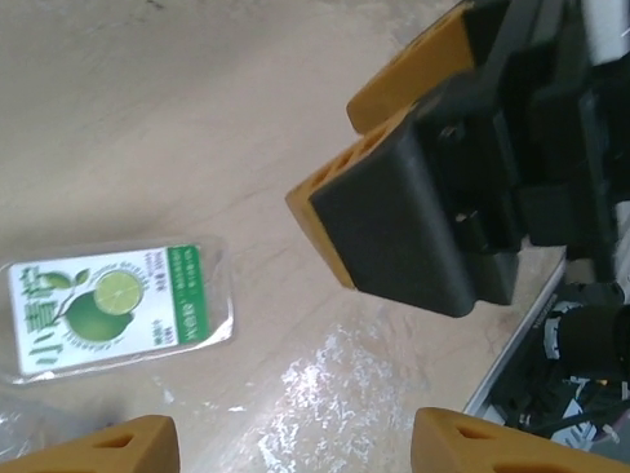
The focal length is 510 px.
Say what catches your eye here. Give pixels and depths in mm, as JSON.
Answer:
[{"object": "lime label", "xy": [85, 310], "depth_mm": 241}]

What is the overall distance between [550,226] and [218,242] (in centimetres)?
23.3

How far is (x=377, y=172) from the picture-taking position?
0.127 m

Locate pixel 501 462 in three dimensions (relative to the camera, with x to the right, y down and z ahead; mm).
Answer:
(26, 32, 71)

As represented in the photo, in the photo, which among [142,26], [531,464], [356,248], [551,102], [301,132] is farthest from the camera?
[301,132]

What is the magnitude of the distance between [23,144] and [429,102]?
0.247 metres

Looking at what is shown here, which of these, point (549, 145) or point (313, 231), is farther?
point (313, 231)

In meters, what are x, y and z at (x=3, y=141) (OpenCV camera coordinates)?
(-0.175, -0.053, 0.272)

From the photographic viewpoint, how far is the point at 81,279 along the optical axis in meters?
0.242

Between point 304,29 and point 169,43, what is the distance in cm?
10.8

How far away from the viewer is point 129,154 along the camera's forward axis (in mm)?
306

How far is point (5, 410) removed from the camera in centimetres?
25.1

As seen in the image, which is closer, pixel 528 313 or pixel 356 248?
pixel 356 248

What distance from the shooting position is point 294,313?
0.343m

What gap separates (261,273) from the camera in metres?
0.336

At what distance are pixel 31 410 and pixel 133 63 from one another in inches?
8.45

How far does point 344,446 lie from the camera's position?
345mm

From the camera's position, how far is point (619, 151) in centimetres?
13.2
